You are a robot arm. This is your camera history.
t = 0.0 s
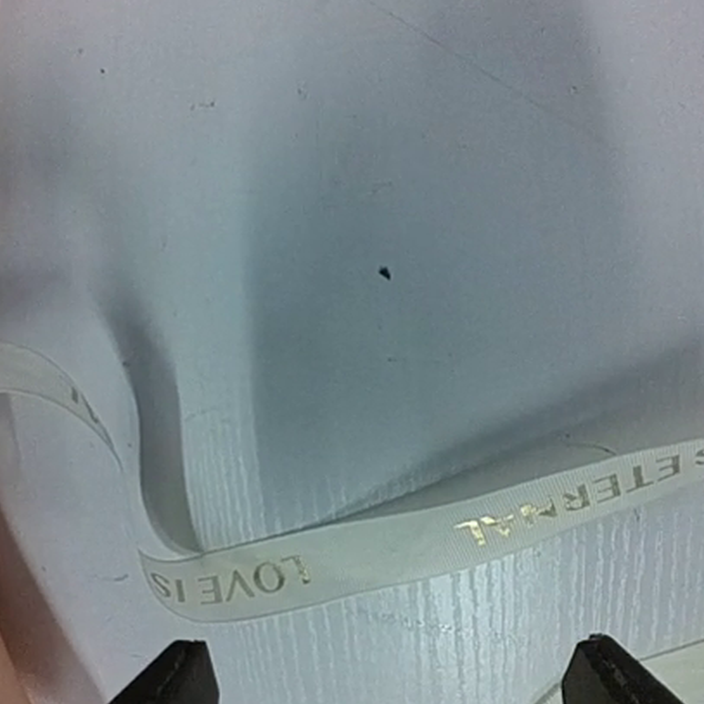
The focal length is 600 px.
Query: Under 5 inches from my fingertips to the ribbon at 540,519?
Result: yes
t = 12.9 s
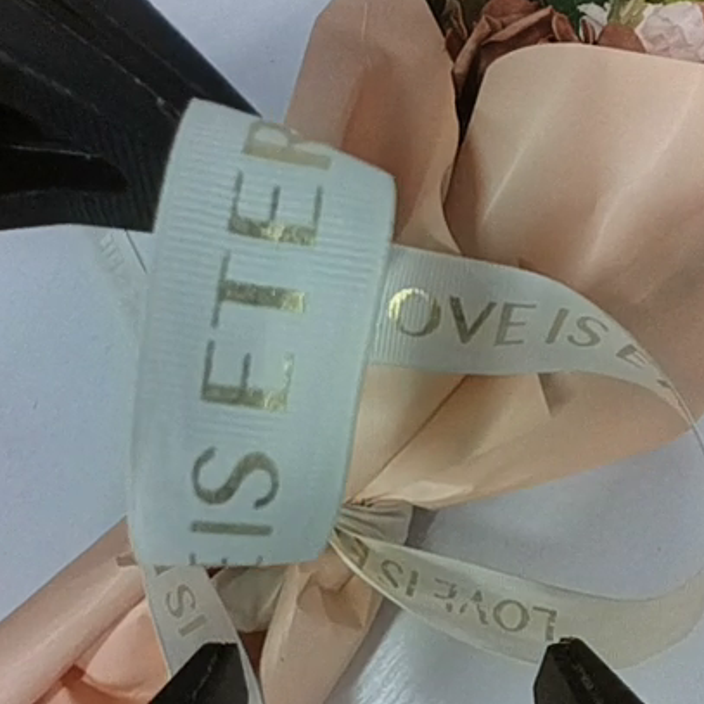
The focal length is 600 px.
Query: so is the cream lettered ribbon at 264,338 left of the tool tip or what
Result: yes
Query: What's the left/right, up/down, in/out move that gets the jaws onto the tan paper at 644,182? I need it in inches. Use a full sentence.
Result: Expressed in the hand's own frame, the displacement to the tan paper at 644,182 is 2.5 inches to the right, 2.7 inches up and 3.3 inches forward.
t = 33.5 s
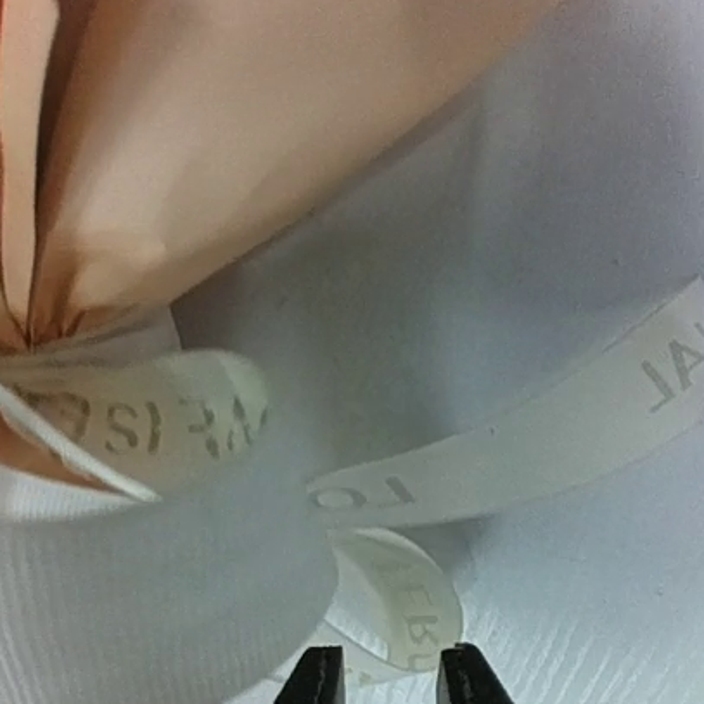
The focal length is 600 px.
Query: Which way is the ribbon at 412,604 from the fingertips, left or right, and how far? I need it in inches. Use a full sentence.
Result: Compared with the fingertips, the ribbon at 412,604 sits off to the side by 0.1 inches to the right.
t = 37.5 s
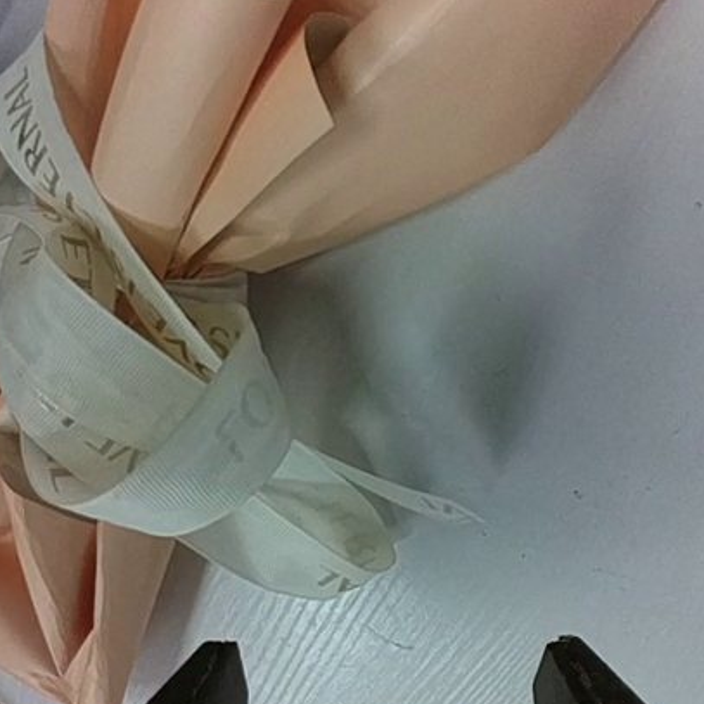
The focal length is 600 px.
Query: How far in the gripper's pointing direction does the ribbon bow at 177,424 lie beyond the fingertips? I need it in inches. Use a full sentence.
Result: Along the tool axis, the ribbon bow at 177,424 sits beyond the tool tip by 1.6 inches.
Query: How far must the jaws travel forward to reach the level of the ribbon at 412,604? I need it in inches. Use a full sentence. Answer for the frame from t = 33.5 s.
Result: The approach depth from the fingertips to the ribbon at 412,604 is about 1.1 inches.
